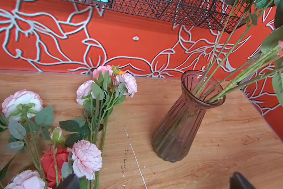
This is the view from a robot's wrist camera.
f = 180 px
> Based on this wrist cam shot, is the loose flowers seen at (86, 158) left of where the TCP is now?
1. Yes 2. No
1
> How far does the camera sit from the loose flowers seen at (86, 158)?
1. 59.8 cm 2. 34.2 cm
2
